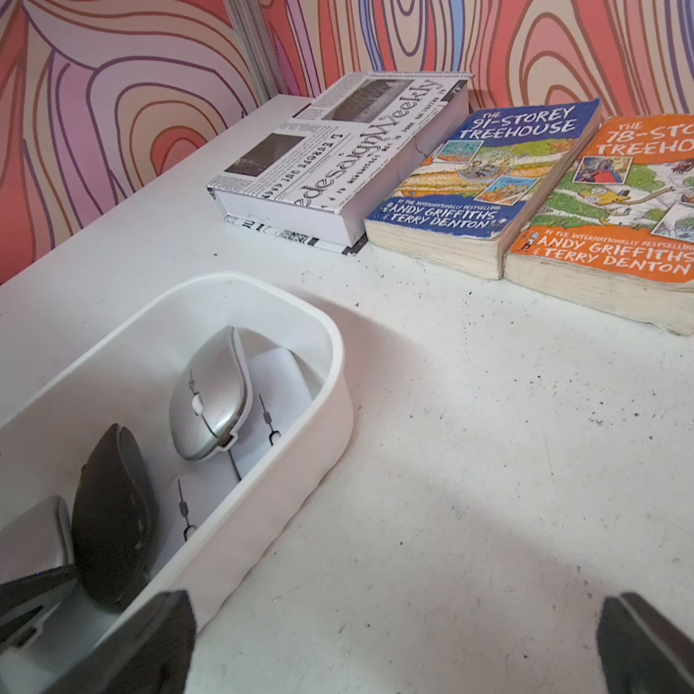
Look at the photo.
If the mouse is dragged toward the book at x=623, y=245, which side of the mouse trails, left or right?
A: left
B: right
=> A
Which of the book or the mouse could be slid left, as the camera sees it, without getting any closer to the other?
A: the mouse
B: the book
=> A
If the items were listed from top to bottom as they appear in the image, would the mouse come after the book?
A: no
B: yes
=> B
